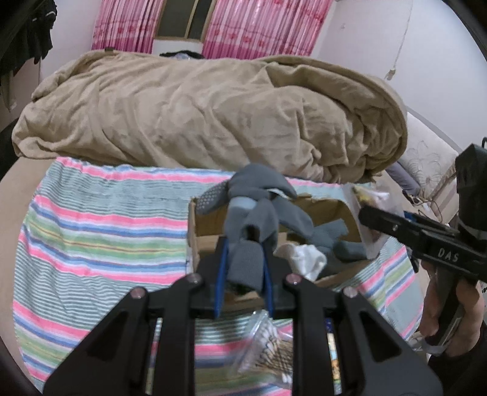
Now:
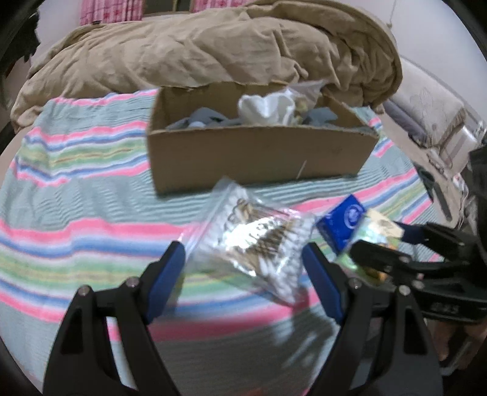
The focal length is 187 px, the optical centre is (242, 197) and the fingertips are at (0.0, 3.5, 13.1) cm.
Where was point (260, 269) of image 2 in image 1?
[282, 379]
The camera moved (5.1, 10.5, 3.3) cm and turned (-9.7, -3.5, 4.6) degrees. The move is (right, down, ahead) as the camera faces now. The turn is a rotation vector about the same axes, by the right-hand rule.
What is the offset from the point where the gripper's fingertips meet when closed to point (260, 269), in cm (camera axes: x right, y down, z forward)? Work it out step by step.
In image 1: (282, 379)
Lens distortion: too large to triangulate
Depth ≈ 11.4 cm
Right of the camera ≈ 1.2 cm
Down from the camera ≈ 4.7 cm
From the fingertips = (right, down, depth) - fingertips = (1.2, 4.7, 11.4) - (0.0, 3.5, 13.1) = (1.2, 1.2, -1.7) cm
If I closed now, would that point be between the fingertips? yes
